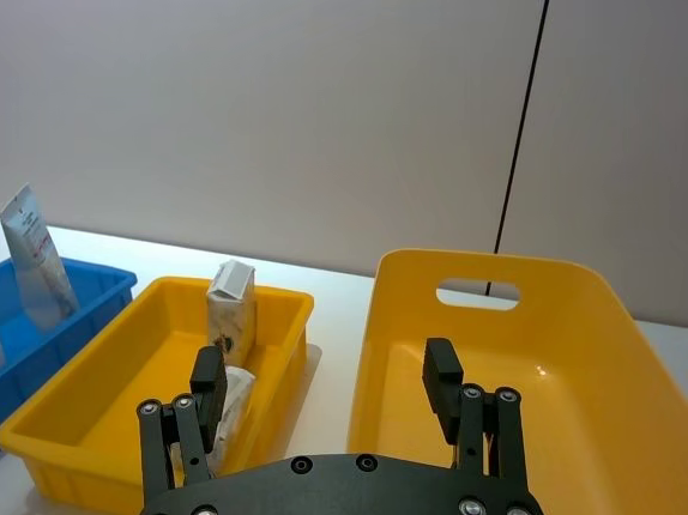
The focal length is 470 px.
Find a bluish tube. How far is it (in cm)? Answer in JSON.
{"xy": [35, 256], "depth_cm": 44.4}
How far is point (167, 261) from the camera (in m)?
0.692
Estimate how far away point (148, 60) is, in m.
0.596
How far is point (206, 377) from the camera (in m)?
0.165
